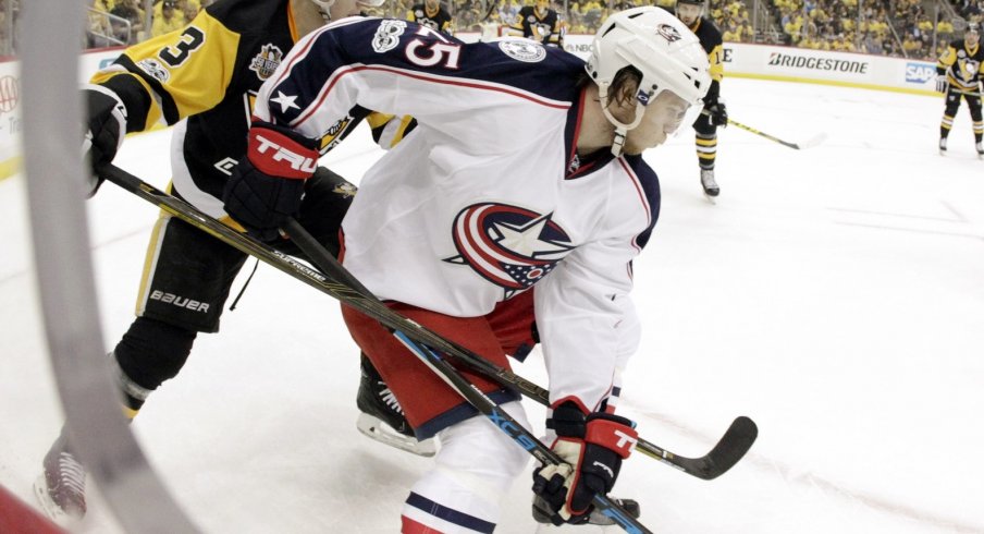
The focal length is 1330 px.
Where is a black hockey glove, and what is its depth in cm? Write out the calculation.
Location: (582, 460)
Edge pixels: (554, 523), (604, 413)
Span in the image = √((604 - 554)² + (523 - 413)²) = 121 px
Actual span ≈ 24.4 cm
Depth = focal length × actual span / span in the image = 1330 × 24.4 / 121 = 268.2 cm
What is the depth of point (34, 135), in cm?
144.1
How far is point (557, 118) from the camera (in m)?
2.737
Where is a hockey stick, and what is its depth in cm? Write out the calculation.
Location: (420, 334)
Edge pixels: (99, 170), (730, 464)
Span in the image = √((730 - 99)² + (464 - 170)²) = 696 px
Actual span ≈ 155.5 cm
Depth = focal length × actual span / span in the image = 1330 × 155.5 / 696 = 297.1 cm
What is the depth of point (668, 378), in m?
4.287
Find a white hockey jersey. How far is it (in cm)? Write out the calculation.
Location: (480, 185)
Edge pixels: (317, 32), (634, 332)
Span in the image = √((634 - 317)² + (332 - 32)²) = 436 px
Actual span ≈ 91.4 cm
Depth = focal length × actual span / span in the image = 1330 × 91.4 / 436 = 278.8 cm
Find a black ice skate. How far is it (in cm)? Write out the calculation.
Location: (592, 517)
Edge pixels: (533, 512), (641, 511)
Span in the image = √((641 - 533)² + (512 - 511)²) = 108 px
Actual span ≈ 22.9 cm
Depth = focal length × actual span / span in the image = 1330 × 22.9 / 108 = 282.0 cm
